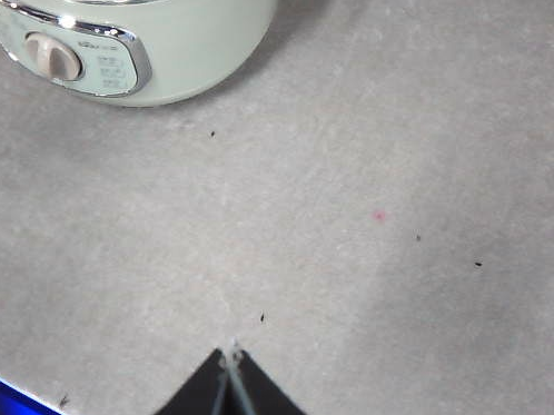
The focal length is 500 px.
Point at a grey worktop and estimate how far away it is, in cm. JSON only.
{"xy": [403, 165], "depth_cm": 44.3}
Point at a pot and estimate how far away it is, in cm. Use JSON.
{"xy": [130, 48], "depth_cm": 34.0}
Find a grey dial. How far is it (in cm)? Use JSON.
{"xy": [52, 56], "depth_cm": 34.3}
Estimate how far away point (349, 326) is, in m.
0.407
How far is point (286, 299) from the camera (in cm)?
41.0
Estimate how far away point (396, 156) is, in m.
0.444
